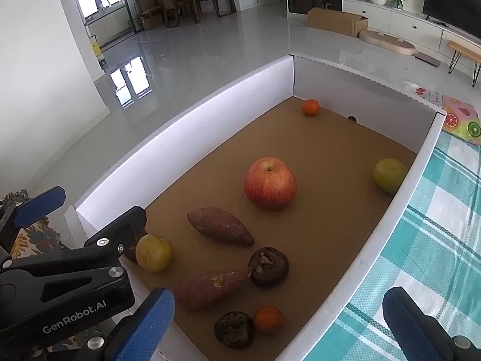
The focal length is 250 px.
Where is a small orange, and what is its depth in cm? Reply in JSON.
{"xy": [267, 319], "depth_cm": 24.3}
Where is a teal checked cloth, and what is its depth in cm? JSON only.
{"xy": [480, 250], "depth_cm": 28.6}
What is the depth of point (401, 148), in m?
0.387
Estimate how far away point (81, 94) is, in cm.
120.6
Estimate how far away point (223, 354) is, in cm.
23.9
